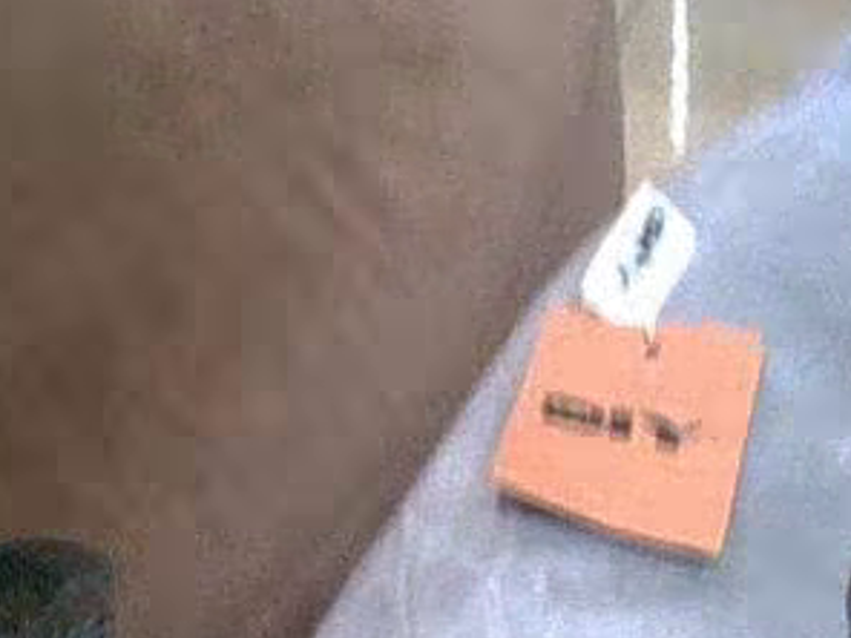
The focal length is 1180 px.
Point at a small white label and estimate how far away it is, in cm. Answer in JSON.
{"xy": [645, 254], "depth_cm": 22.5}
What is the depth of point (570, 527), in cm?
19.9
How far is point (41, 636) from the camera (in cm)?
8.4
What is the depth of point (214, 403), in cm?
22.5
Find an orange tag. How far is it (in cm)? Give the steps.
Location: (625, 438)
Edges: (519, 400), (742, 447)
Size in pixels = √((742 − 519)² + (447 − 400)²) = 228 px
Real size ≈ 4.0 cm
Distance from the camera = focal length × real size ÷ size in pixels = 1180 × 4.0 ÷ 228 = 20.7 cm
